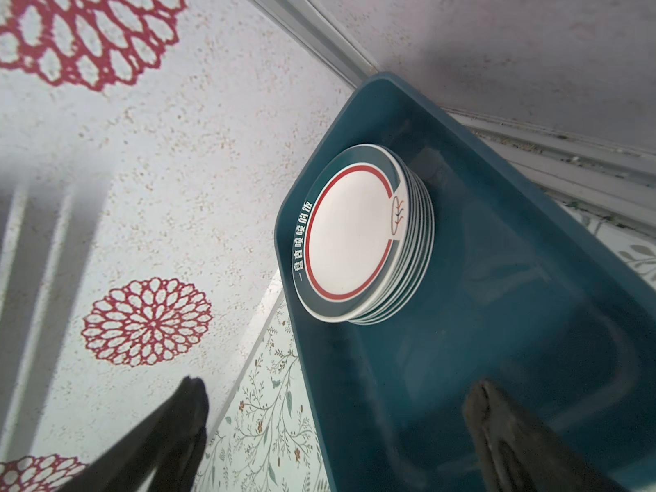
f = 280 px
estimated depth of the surface at (513, 372) (meters):
0.203
the surface at (233, 223) → the surface at (132, 312) length (meters):
0.196
the surface at (108, 100) to the surface at (128, 53) dist (meters):
0.051
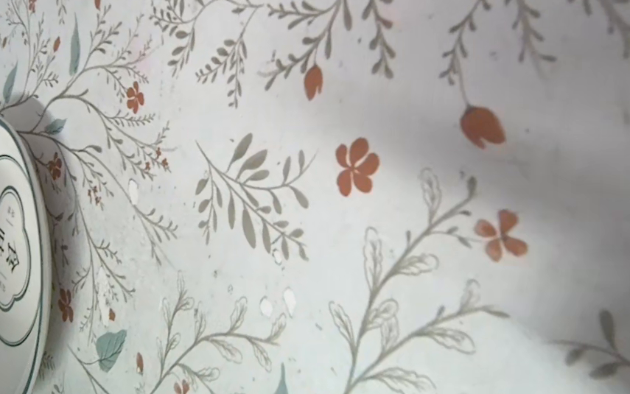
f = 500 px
estimated depth of the surface at (490, 173) (meters):
0.130
the surface at (257, 353) → the surface at (30, 366) length (meters):
0.171
the surface at (490, 173) to the surface at (187, 303) dist (meters):
0.132
